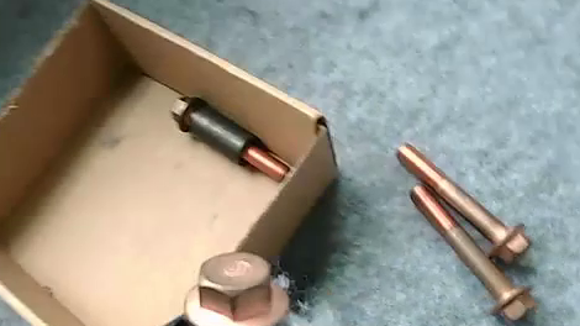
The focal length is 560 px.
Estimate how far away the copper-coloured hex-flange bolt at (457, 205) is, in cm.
25.9
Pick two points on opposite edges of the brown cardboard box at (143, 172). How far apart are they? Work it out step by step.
Real span ≈ 14.8 cm
Opposite edges: (25, 318), (231, 65)
Span in pixels = √((231 - 25)² + (318 - 65)²) = 326 px
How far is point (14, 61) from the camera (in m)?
0.371
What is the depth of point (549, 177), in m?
0.262
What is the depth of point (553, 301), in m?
0.245
